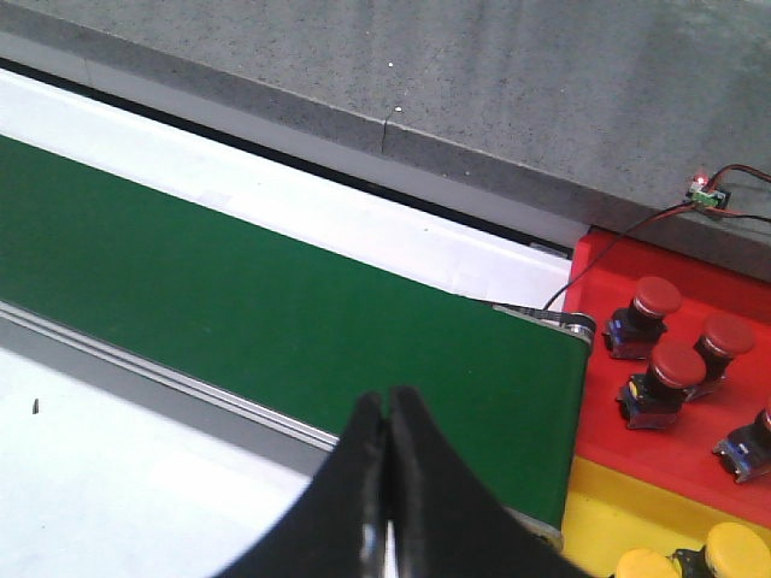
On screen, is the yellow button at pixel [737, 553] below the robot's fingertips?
Yes.
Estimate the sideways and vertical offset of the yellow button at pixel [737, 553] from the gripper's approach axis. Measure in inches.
Right: 7.9 inches / down: 7.9 inches.
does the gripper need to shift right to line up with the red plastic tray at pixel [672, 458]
Yes.
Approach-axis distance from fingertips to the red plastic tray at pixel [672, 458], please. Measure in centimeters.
Around 29.1 centimeters.
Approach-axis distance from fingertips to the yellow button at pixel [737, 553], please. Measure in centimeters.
Around 17.0 centimeters.
